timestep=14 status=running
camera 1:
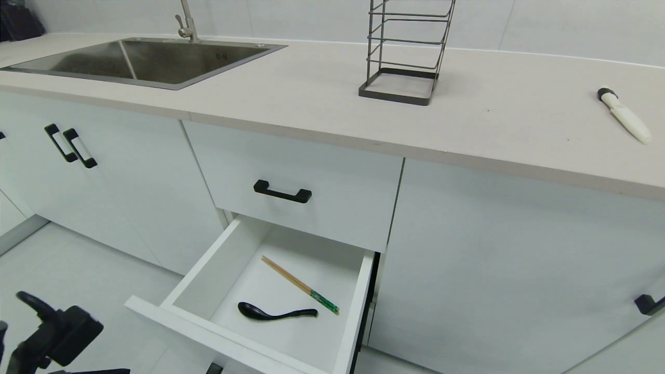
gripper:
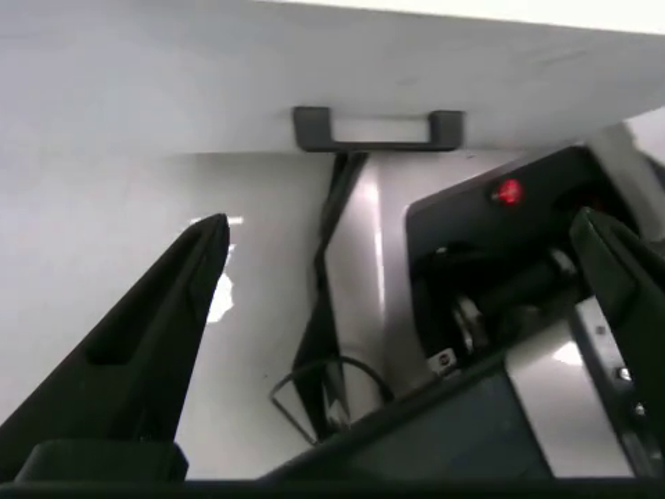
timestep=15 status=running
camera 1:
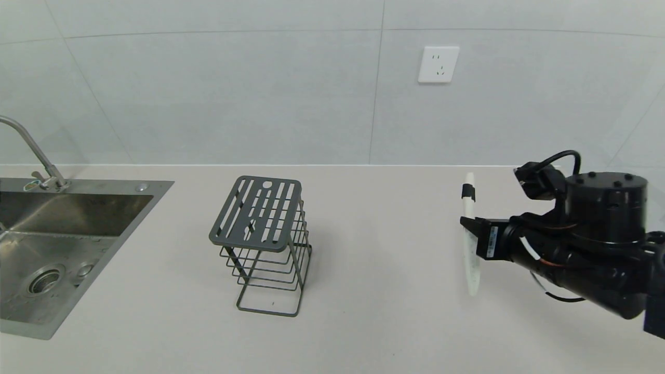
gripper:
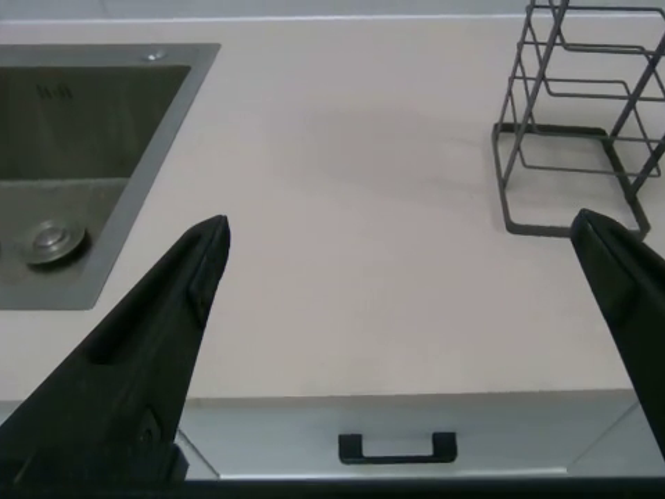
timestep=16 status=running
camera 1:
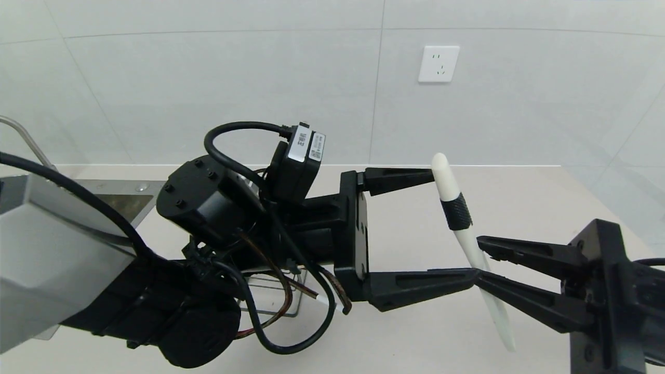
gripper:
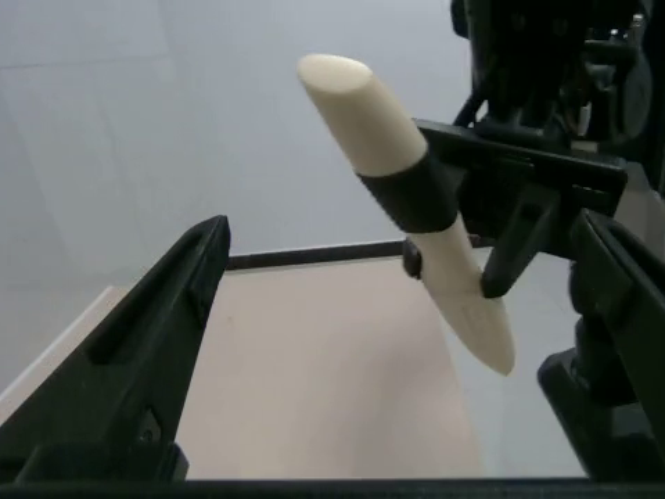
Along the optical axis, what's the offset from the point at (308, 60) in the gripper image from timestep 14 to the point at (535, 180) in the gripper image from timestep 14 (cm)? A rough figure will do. About 31 cm.
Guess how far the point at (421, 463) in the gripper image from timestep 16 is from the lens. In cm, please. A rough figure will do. Looks like 46 cm.
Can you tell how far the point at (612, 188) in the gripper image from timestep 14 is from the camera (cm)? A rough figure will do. Roughly 54 cm.
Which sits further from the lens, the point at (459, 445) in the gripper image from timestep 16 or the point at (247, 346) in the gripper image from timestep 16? The point at (247, 346) in the gripper image from timestep 16 is farther.
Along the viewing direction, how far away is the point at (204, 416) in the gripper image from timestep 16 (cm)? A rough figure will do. That's 59 cm.
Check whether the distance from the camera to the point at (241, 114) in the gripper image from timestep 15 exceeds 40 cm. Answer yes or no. Yes
